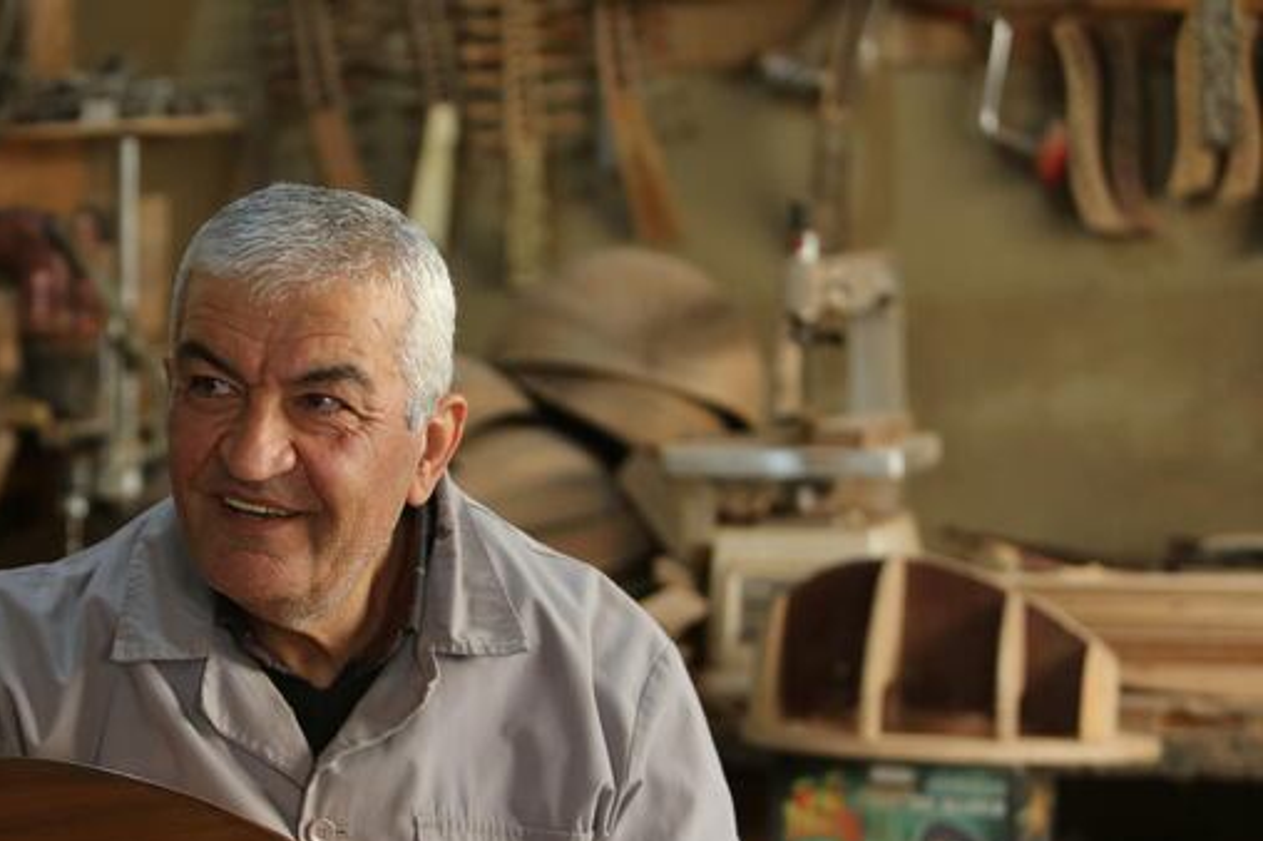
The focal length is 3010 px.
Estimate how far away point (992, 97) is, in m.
5.906
